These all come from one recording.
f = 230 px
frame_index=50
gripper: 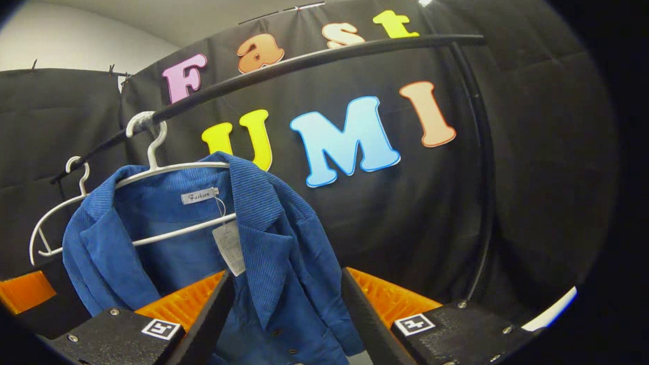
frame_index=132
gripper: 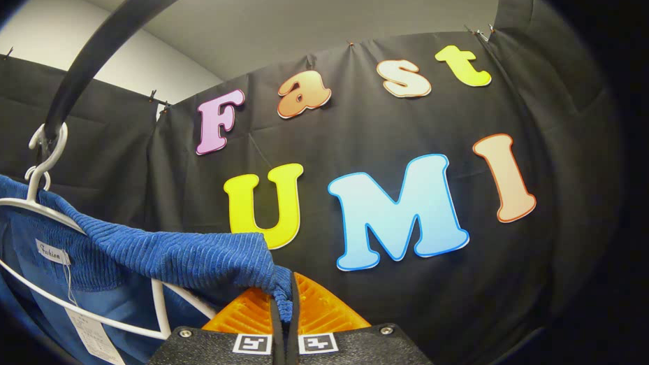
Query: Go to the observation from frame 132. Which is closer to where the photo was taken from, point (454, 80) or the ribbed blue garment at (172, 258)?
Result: ribbed blue garment at (172, 258)
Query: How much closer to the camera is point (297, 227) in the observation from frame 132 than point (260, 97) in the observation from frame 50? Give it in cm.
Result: 19.2
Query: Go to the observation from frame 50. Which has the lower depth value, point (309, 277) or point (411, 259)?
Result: point (309, 277)
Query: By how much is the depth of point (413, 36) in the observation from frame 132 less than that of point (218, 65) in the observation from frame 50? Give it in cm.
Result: 11.5
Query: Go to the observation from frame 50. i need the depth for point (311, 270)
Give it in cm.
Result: 34.0
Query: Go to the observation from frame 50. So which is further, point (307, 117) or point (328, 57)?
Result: point (307, 117)
